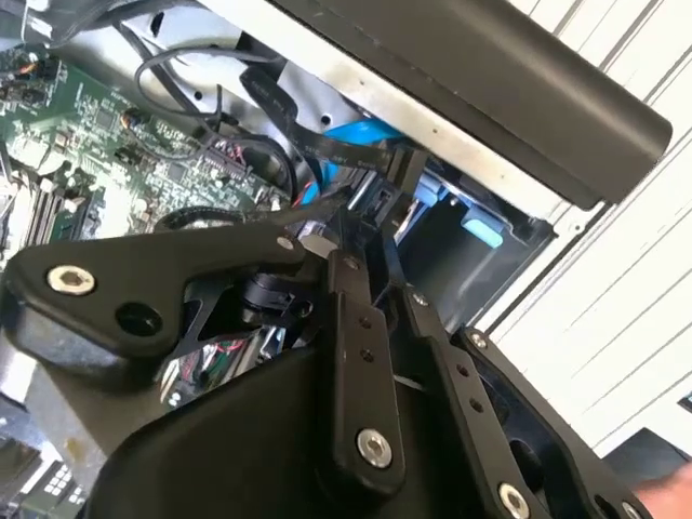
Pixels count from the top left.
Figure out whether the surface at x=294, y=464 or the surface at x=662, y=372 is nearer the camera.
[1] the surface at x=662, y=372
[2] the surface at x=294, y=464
[2] the surface at x=294, y=464
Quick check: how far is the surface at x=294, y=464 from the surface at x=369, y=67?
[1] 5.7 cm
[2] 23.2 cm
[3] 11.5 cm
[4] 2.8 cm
[3] 11.5 cm
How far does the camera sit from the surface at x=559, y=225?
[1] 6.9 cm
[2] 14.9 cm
[2] 14.9 cm
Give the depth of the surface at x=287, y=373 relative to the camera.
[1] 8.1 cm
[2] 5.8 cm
[1] 8.1 cm
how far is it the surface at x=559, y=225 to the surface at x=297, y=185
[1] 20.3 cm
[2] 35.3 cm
[1] 20.3 cm
